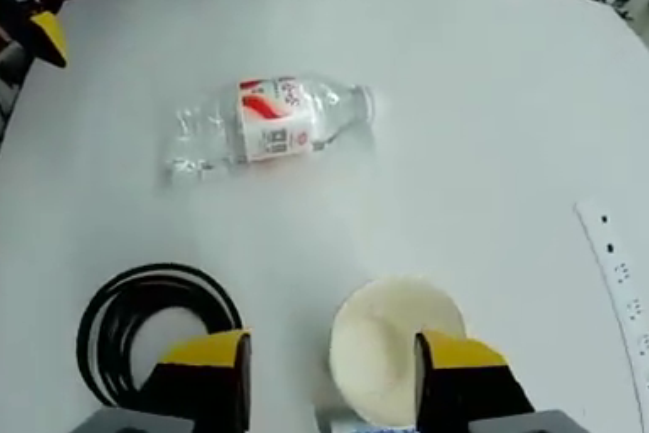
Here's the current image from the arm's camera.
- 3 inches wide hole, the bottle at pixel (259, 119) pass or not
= Yes.
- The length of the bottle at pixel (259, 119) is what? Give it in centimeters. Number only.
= 15.5
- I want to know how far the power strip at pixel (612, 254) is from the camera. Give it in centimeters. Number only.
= 26.7
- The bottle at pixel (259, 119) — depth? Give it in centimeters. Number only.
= 23.9
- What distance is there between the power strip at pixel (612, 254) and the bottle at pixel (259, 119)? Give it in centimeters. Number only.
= 35.7
